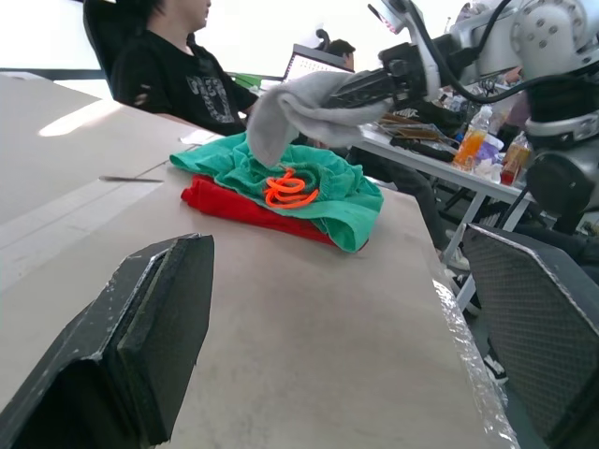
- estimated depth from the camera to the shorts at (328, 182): 44 cm
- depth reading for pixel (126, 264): 7 cm
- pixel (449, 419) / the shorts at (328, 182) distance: 28 cm
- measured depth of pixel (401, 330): 32 cm
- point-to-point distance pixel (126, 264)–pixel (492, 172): 135 cm
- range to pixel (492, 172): 123 cm
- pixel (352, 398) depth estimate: 24 cm
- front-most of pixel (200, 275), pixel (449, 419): Pixel (200, 275)
